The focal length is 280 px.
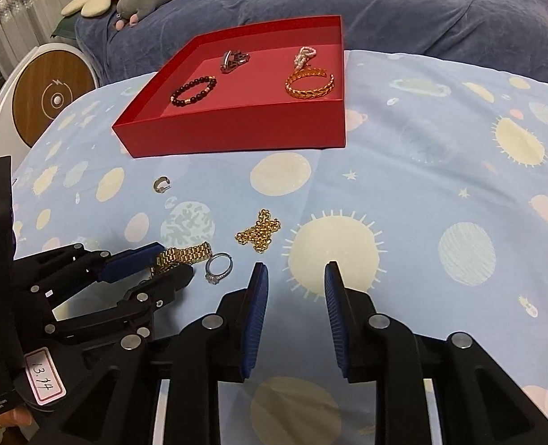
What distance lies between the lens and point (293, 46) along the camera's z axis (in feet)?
1.179

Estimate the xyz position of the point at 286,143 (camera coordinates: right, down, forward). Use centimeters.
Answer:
(1.0, -6.9, 23.4)

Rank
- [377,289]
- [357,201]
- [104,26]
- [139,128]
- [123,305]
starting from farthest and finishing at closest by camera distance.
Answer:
[104,26] > [139,128] > [357,201] > [377,289] > [123,305]

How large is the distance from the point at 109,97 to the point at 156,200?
1.188ft

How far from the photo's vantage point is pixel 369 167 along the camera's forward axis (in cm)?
21.1

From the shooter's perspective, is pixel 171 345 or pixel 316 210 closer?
pixel 171 345

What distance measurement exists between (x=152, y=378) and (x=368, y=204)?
17.5 cm

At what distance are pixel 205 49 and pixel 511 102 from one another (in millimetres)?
463

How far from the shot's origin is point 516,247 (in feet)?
0.471

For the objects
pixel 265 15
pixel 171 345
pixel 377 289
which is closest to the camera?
pixel 171 345

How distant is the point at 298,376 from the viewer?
0.143 meters

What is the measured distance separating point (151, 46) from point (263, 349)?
111.4cm

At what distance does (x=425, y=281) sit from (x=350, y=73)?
0.824 feet

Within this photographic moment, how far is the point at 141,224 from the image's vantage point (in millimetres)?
232

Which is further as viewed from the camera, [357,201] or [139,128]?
[139,128]

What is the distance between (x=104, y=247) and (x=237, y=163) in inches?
6.00

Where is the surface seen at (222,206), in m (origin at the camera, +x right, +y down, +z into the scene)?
(-0.042, -0.012, 0.223)

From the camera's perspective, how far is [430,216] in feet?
0.578

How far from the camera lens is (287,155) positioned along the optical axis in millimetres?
237

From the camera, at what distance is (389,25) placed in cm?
56.8

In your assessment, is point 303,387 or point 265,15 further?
point 265,15

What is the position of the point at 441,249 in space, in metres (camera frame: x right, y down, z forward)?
(0.113, 0.021, 0.162)

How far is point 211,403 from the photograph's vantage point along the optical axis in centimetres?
5.4
